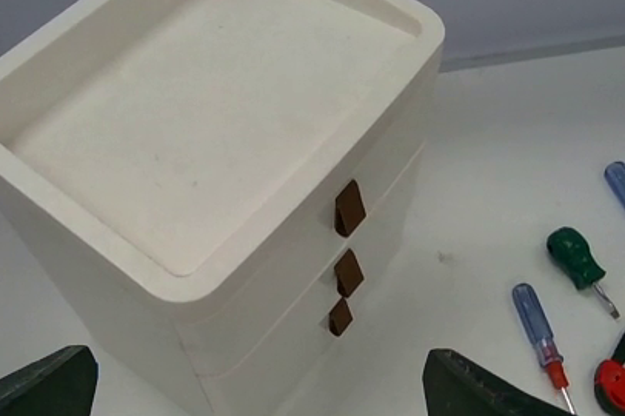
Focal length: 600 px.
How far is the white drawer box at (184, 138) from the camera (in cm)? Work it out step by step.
Actual size ≈ 23.6 cm
Edge pixels: (22, 43), (354, 238)
Size in the image = √((354 − 22)² + (238 − 43)²) = 385 px
Distance = focal length × actual size / size in the image = 600 × 23.6 / 385 = 36.8 cm
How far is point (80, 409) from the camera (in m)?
0.14
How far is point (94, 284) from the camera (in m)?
0.37
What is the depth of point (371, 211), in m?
0.44
